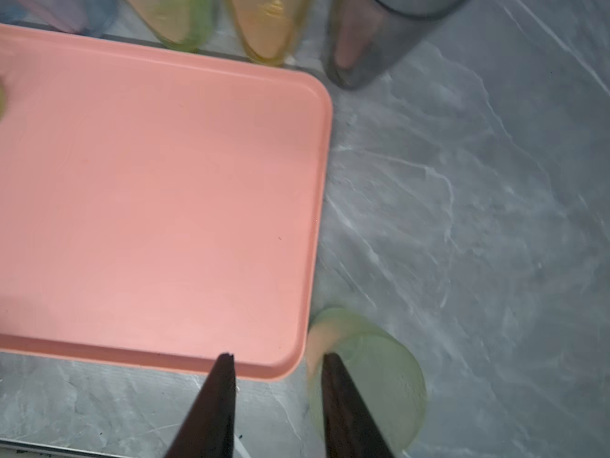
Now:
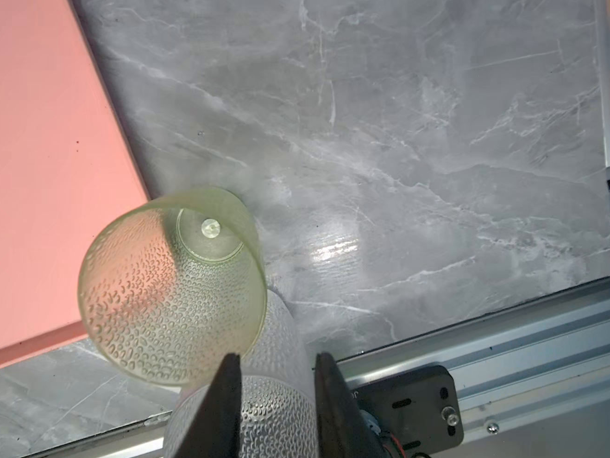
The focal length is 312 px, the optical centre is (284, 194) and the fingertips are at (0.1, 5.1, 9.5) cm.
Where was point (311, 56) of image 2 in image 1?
[443, 260]
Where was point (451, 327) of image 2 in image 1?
out of view
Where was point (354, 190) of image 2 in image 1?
[438, 360]
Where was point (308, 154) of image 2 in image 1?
[418, 320]
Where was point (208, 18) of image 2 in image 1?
[391, 207]
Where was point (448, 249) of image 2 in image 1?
[489, 441]
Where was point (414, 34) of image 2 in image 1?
[510, 278]
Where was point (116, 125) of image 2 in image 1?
[311, 242]
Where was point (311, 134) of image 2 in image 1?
[424, 307]
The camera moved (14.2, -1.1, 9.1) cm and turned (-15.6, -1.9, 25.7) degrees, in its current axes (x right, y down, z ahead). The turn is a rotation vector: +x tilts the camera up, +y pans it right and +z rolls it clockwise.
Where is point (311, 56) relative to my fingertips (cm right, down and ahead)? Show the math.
Same point in image 1: (443, 260)
Lens distortion: small
With the camera's turn undone = (443, 260) rotated by (15.6, 1.9, -25.7) degrees = (452, 98)
Disparity in x = 452 − 311 = 141 px
Pixels from centre = 452 − 284 = 168 px
Depth = (focal length × move right − pixels from centre × move ahead) / disparity = (312 × 14.2 − 168 × 9.1) / 141 = (4430.4 − 1528.8) / 141 = 2901.6 / 141 = 20.6 cm
Right of the camera ≈ 1.8 cm
Down from the camera ≈ -8.4 cm
Offset = (right, down, depth) − fingertips = (1.8, -8.4, 20.6) − (0.1, 5.1, 9.5) = (1.7, -13.5, 11.1) cm
Between the fingers? no
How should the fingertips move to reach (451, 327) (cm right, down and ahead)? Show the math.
Same point in image 1: out of view, so can't triangulate
Depth ≈ 25.3 cm
Right of the camera ≈ 13.6 cm
Down from the camera ≈ 10.2 cm
Offset = (right, down, depth) − fingertips = (13.6, 10.2, 25.3) − (0.1, 5.1, 9.5) = (13.5, 5.1, 15.8) cm
Between the fingers? no
